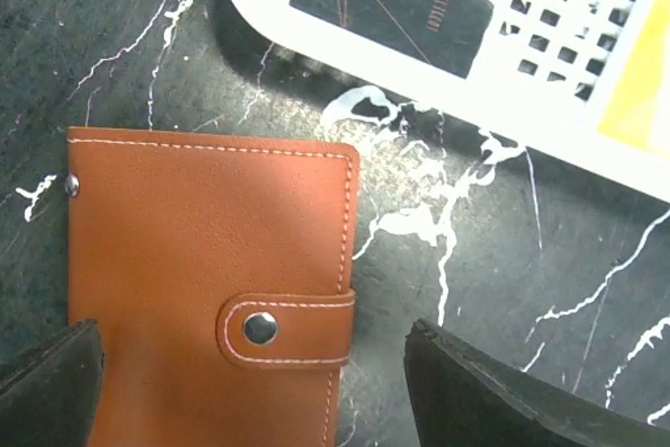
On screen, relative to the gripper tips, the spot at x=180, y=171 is higher.
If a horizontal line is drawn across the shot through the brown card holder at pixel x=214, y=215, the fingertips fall below it.
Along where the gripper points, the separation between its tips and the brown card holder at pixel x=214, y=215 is 28 mm.
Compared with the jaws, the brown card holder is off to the left.
